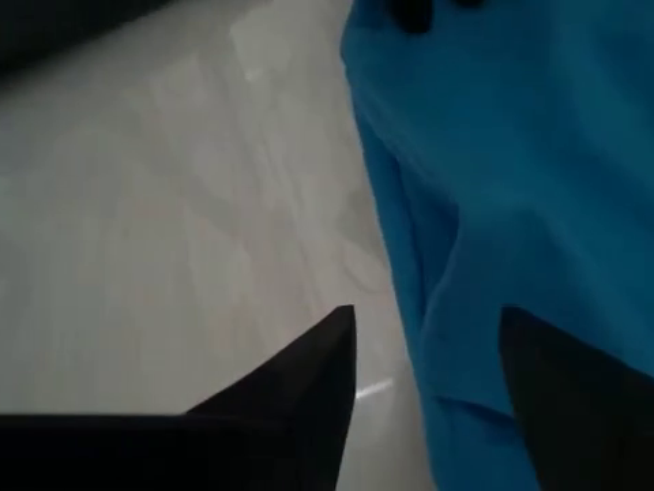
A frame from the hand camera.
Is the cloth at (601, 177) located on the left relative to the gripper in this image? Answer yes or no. no
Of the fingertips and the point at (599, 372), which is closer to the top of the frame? The fingertips are nearer the top of the frame than the point at (599, 372).
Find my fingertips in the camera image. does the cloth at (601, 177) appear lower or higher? In the camera image, the cloth at (601, 177) appears higher than the fingertips.
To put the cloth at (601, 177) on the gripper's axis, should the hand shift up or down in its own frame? It's up.
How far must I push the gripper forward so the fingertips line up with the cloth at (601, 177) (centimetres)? 7 cm more.
